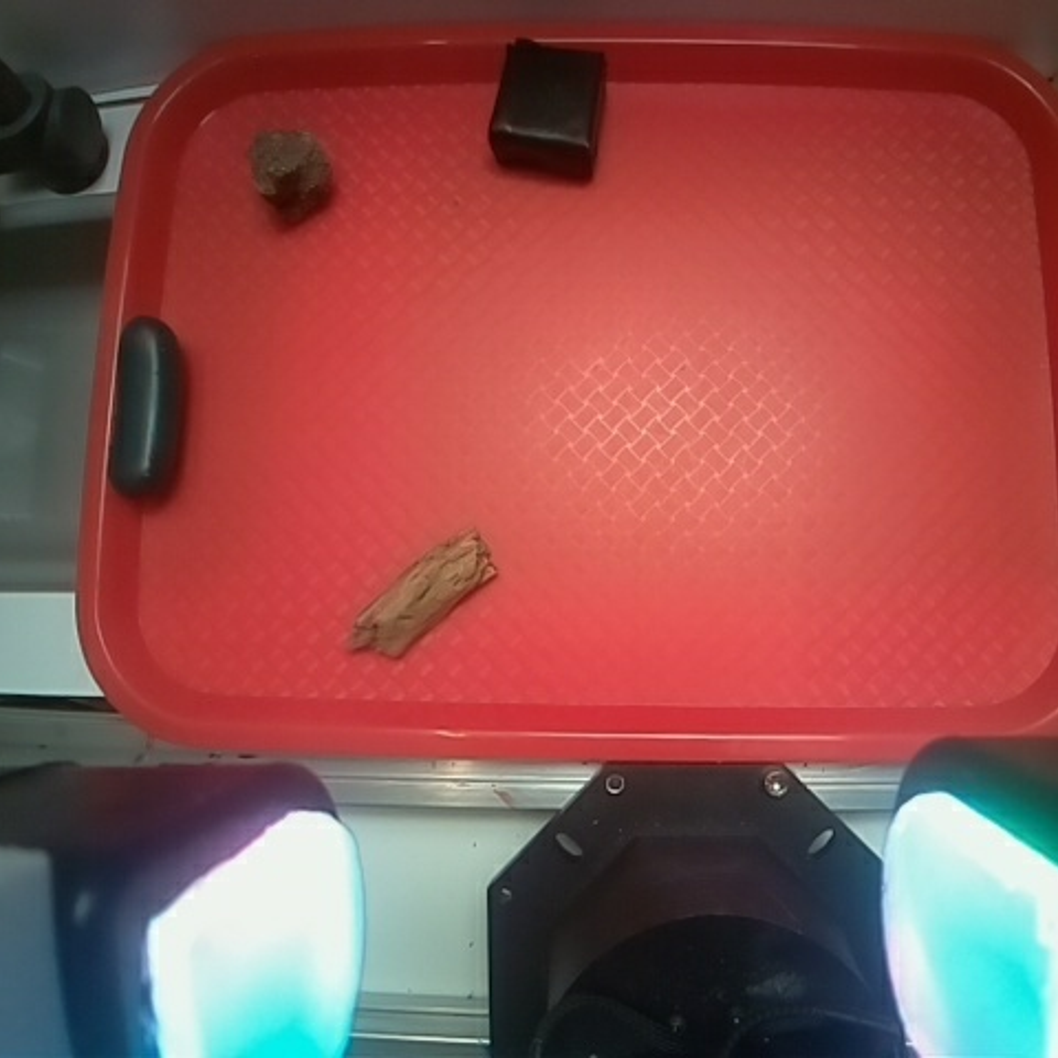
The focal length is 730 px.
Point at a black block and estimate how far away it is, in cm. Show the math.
Pixel: (547, 104)
Edge pixels: (497, 103), (600, 118)
Span in pixels = sqrt((600 - 497)^2 + (118 - 103)^2) = 104 px
Physical span ≈ 4.0 cm
Distance = focal length * physical span / span in pixels = 730 * 4.0 / 104 = 28.1 cm
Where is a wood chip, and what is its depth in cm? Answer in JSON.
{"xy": [422, 594], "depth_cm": 26.4}
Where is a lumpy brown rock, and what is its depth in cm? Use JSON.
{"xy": [292, 168], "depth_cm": 27.0}
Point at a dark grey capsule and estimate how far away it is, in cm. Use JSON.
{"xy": [144, 404], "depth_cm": 26.2}
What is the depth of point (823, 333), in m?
0.279
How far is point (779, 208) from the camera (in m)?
0.283
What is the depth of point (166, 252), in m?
0.283
